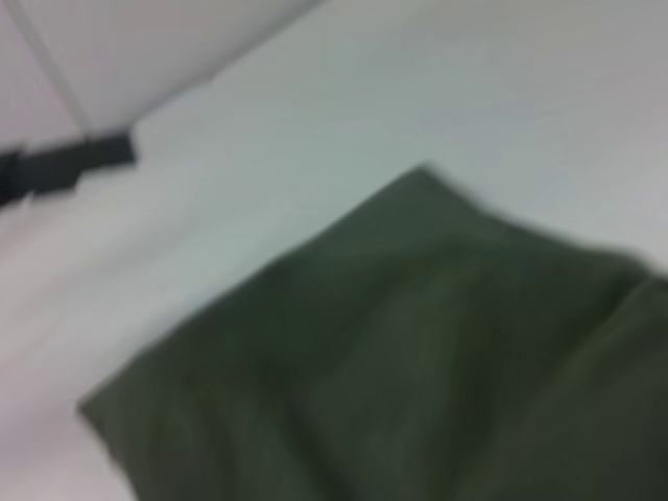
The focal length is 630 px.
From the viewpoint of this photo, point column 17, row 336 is 0.499m away.
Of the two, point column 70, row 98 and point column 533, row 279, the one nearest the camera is point column 533, row 279.
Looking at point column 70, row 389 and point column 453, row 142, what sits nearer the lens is point column 70, row 389.
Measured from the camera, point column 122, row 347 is 0.428m away.
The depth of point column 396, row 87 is 0.610m.
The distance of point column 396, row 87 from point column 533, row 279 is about 0.328m.
